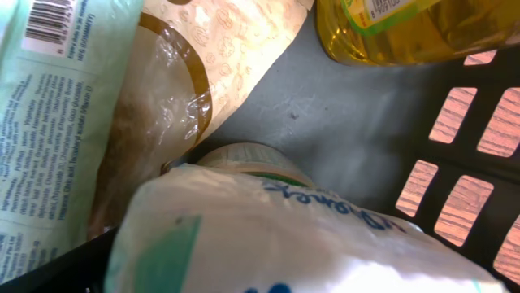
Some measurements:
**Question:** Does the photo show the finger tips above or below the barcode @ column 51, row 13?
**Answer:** below

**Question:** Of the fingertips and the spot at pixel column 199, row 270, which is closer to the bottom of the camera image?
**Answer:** the spot at pixel column 199, row 270

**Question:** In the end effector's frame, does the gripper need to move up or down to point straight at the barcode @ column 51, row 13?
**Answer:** up

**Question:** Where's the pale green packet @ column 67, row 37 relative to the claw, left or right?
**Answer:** left

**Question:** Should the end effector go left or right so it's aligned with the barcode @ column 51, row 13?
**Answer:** left

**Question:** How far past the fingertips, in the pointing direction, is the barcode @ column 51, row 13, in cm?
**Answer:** 1.3

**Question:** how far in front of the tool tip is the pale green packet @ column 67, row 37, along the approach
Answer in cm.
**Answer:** 1.1

